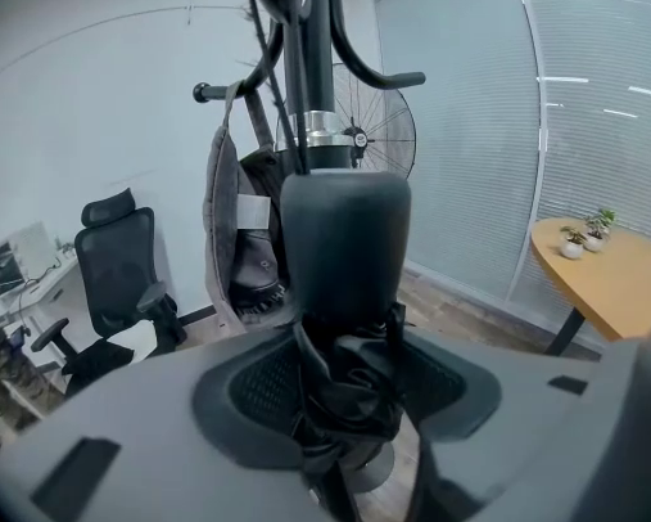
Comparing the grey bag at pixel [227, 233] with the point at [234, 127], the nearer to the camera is the grey bag at pixel [227, 233].
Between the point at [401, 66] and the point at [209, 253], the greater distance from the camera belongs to the point at [401, 66].
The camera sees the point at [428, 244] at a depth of 54.8in.
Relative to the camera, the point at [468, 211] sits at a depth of 40.0in.
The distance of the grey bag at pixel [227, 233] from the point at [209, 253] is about 0.9in.
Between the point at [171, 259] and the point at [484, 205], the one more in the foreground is the point at [484, 205].
